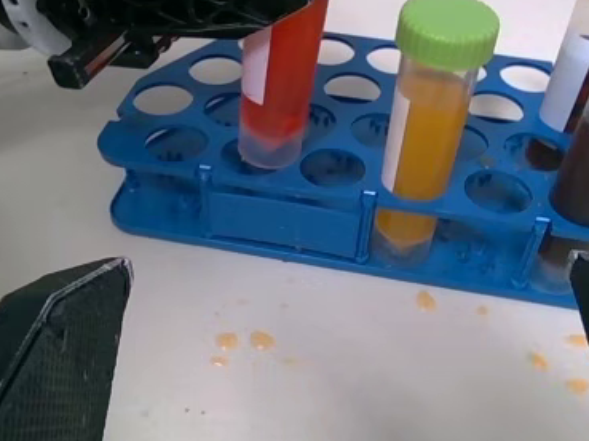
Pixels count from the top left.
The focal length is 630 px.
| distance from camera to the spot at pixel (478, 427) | 0.236 m |
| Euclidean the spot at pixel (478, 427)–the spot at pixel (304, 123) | 0.141 m |
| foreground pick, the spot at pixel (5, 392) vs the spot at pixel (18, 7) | The spot at pixel (5, 392) |
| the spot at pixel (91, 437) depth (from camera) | 0.083 m |
